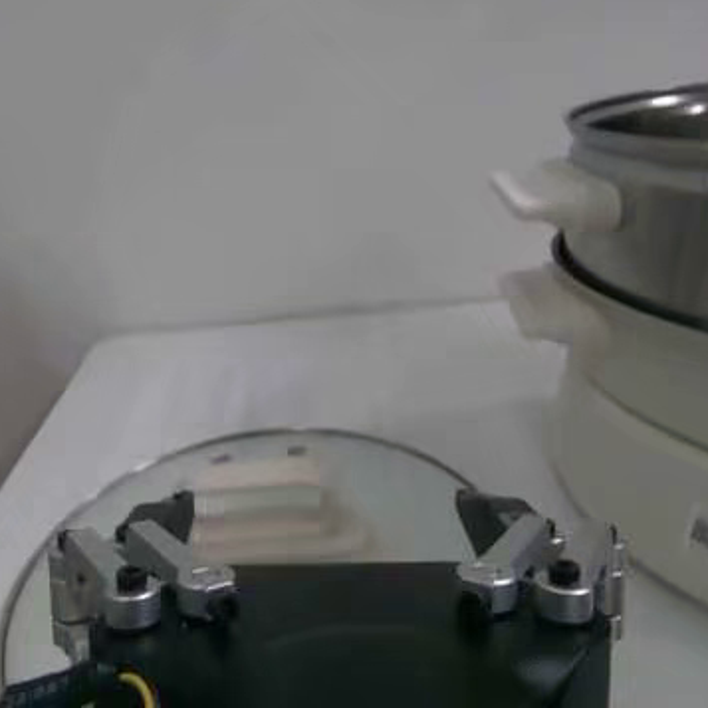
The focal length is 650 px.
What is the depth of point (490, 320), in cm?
64.8
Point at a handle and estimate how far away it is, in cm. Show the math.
Location: (554, 195)
Edges: (500, 195), (619, 195)
Apparent size = 619 - 500 = 119 px
Actual size: about 5.3 cm
Depth = focal length * actual size / apparent size = 650 * 5.3 / 119 = 28.9 cm
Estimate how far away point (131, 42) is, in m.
0.591
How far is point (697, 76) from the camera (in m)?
0.608
